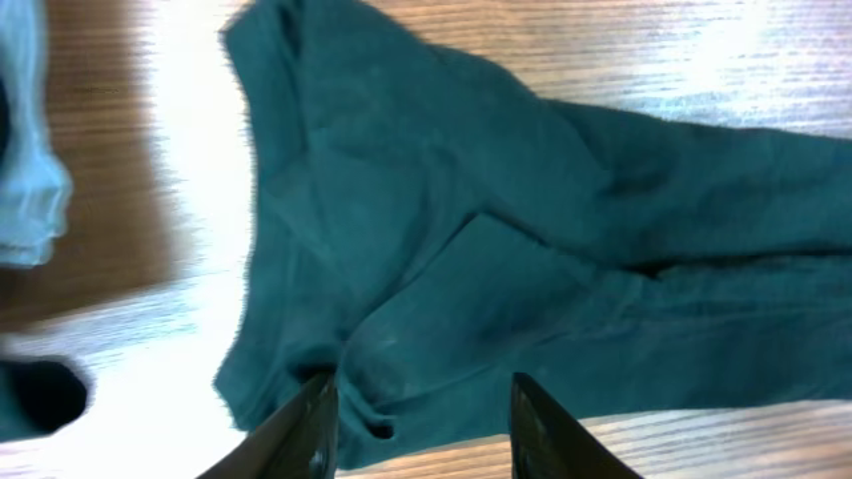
Input: Teleop check — nudging the hand 3 inches forward, would it still be short of the long dark cloth garment at [507, 232]?
[A] No [B] Yes
Output: B
Input: is the long dark cloth garment at [507, 232] on the gripper's right side
[A] Yes [B] No
Output: A
